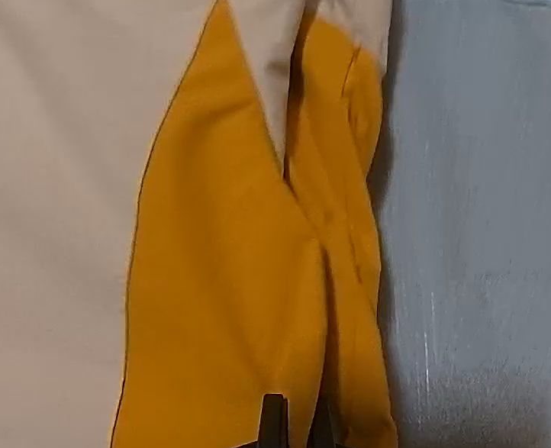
pixel (15,140) depth - 18cm.
estimated 3D distance, pixel (147,221) to pixel (423,128) - 15cm.
depth at pixel (196,354) - 14cm.
depth reading for pixel (423,128) - 23cm.
